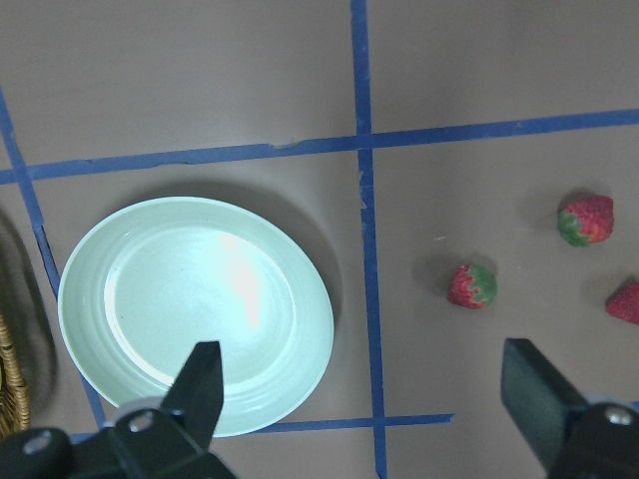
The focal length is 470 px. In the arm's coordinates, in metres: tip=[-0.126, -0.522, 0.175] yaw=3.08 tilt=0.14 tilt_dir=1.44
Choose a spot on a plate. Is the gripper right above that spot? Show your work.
Plate: pixel (172, 273)
Going straight down, the gripper lands at: (351, 207)
Gap right in the picture: about -0.129 m
Gap up in the picture: about -0.047 m
Picture right, in the arm's axes = (cos(yaw), sin(yaw)) = (cos(3.08), sin(3.08)) = (-0.998, 0.062)
Picture up, in the arm's axes = (-sin(yaw), cos(yaw)) = (-0.062, -0.998)
Move = gap right * picture right + gap up * picture up = -0.129 * (-0.998, 0.062) + (-0.047) * (-0.062, -0.998) = (0.132, 0.039) m
New position = tip + move = (-0.126, -0.522) + (0.132, 0.039) = (0.006, -0.483) m
Distance to move = sqrt(0.132^2 + 0.039^2) = 0.138 m
Lined up (within 0.02 m)? 0.138 >= 0.02, so no
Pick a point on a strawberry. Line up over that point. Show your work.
Strawberry: pixel (586, 220)
Going straight down, the gripper lands at: (351, 207)
Gap right in the picture: about 0.150 m
Gap up in the picture: about -0.003 m
Picture right, in the arm's axes = (cos(yaw), sin(yaw)) = (cos(3.08), sin(3.08)) = (-0.998, 0.062)
Picture up, in the arm's axes = (-sin(yaw), cos(yaw)) = (-0.062, -0.998)
Move = gap right * picture right + gap up * picture up = 0.150 * (-0.998, 0.062) + (-0.003) * (-0.062, -0.998) = (-0.150, 0.012) m
New position = tip + move = (-0.126, -0.522) + (-0.150, 0.012) = (-0.276, -0.510) m
Distance to move = sqrt((-0.150)^2 + 0.012^2) = 0.150 m
Lined up already (within 0.02 m)? 0.150 >= 0.02, so no
